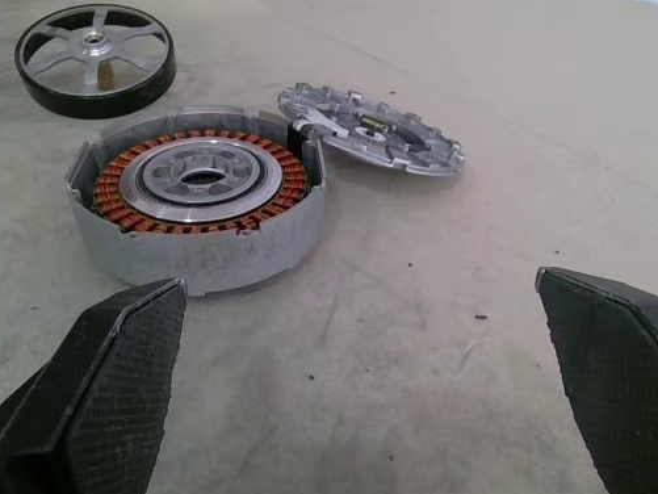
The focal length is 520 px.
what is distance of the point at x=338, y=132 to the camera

The camera is separated from the point at x=338, y=132 by 9.0 inches.

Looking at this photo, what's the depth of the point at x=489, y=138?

The point at x=489, y=138 appears at a camera distance of 10.3 inches.

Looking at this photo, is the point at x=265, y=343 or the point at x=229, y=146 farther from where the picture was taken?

Seen from the camera, of the point at x=265, y=343 and the point at x=229, y=146 the further one is the point at x=229, y=146.

